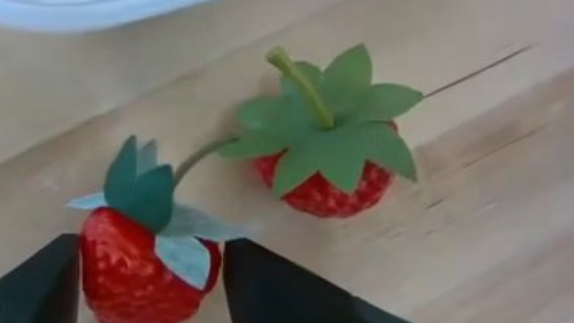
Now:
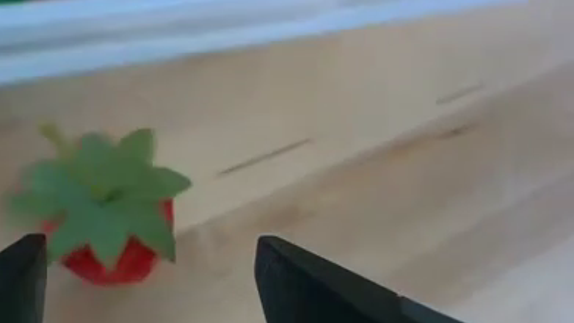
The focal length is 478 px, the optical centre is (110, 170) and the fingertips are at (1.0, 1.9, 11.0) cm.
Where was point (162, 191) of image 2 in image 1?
[392, 109]
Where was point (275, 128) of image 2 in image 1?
[489, 36]
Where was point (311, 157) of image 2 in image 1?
[534, 65]
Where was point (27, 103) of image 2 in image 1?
[234, 30]
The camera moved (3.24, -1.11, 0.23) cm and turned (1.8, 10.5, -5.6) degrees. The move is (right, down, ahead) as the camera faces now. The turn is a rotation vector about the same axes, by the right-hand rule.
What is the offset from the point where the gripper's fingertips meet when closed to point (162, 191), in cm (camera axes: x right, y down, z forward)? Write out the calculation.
Same point in image 1: (392, 109)
Lens distortion: small
Without the rotation = (392, 109) rotated by (-1.8, -10.5, 5.6) degrees = (287, 150)
Shift in x = 287 − 162 = 125 px
Pixels from centre = 287 − 110 = 177 px
Depth = (focal length × move right − pixels from centre × move ahead) ÷ shift = (478 × 3.24 − 177 × 0.23) ÷ 125 = (1548.72 − 40.71) ÷ 125 = 1508.01 ÷ 125 = 12.1 cm
Right of the camera = (x − centre x) × depth ÷ focal length = (162 − 110) × 12.1 ÷ 478 = 1.3 cm
Down from the camera = (y − centre y) × depth ÷ focal length = (191 − 170) × 12.1 ÷ 478 = 0.5 cm
Offset = (right, down, depth) − fingertips = (1.3, 0.5, 12.1) − (1.0, 1.9, 11.0) = (0.3, -1.4, 1.1) cm
Between the fingers? no
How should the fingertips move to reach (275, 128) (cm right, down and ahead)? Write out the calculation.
Same point in image 1: (489, 36)
Lens distortion: small
Without the rotation = (489, 36) rotated by (-1.8, -10.5, 5.6) degrees = (370, 95)
Shift in x = 370 − 275 = 95 px
Pixels from centre = 370 − 110 = 260 px
Depth = (focal length × move right − pixels from centre × move ahead) ÷ shift = (478 × 3.24 − 260 × 0.23) ÷ 95 = (1548.72 − 59.8) ÷ 95 = 1488.92 ÷ 95 = 15.7 cm
Right of the camera = (x − centre x) × depth ÷ focal length = (275 − 110) × 15.7 ÷ 478 = 5.4 cm
Down from the camera = (y − centre y) × depth ÷ focal length = (128 − 170) × 15.7 ÷ 478 = -1.4 cm
Offset = (right, down, depth) − fingertips = (5.4, -1.4, 15.7) − (1.0, 1.9, 11.0) = (4.4, -3.3, 4.7) cm
Between the fingers? no
